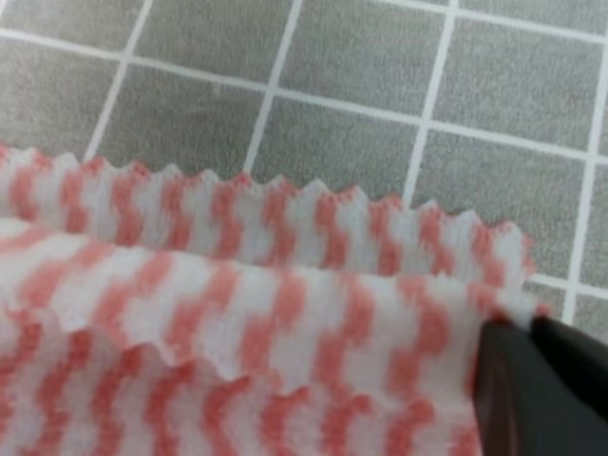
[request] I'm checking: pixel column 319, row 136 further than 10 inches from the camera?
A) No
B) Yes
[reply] A)
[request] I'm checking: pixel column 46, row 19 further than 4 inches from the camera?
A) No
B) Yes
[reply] B)
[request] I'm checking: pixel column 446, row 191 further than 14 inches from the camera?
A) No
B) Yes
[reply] A)
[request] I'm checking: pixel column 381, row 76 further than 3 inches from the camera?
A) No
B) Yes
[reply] B)
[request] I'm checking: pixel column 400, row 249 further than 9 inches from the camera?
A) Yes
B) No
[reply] B)
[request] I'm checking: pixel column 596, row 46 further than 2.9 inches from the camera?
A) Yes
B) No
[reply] A)
